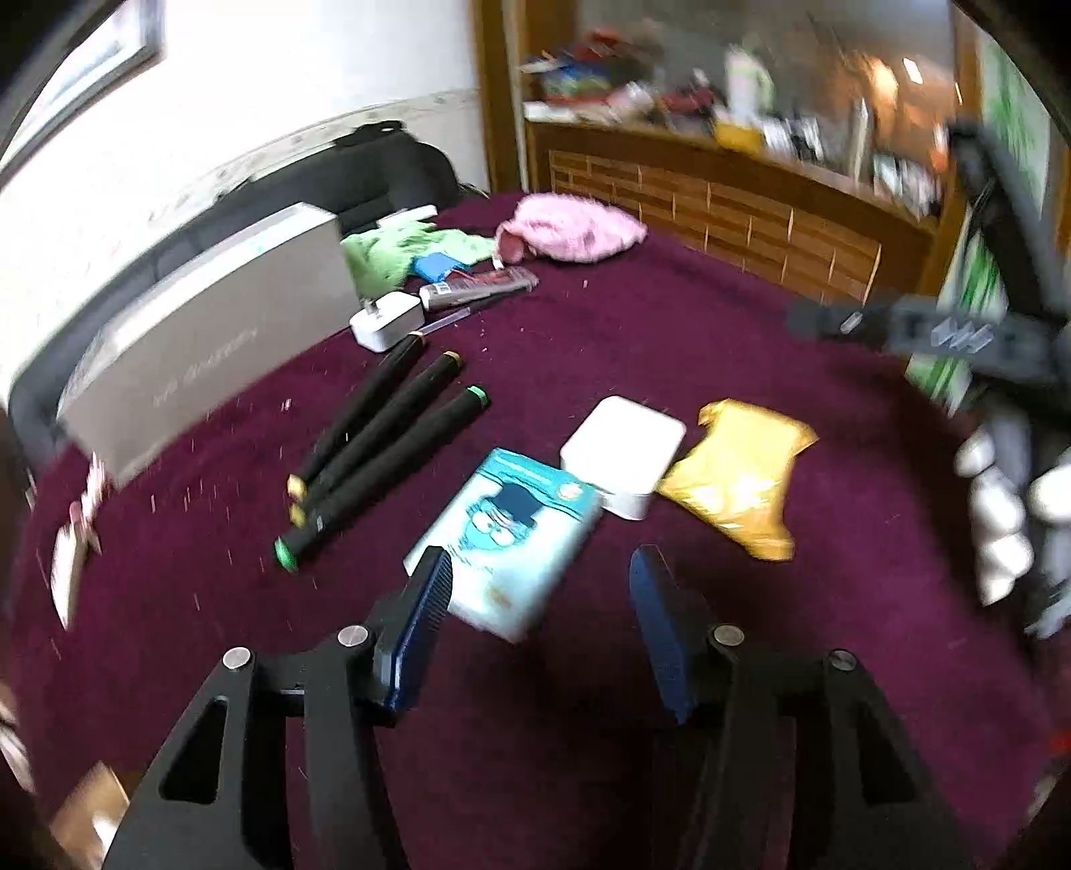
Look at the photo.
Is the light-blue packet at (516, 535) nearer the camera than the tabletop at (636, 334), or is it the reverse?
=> the light-blue packet
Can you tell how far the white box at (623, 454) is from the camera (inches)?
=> 7.4 in
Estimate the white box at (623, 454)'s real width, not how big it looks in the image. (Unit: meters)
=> 0.047 m
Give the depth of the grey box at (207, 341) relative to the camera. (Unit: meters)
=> 0.223 m
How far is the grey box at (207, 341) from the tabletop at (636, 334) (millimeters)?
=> 316 mm
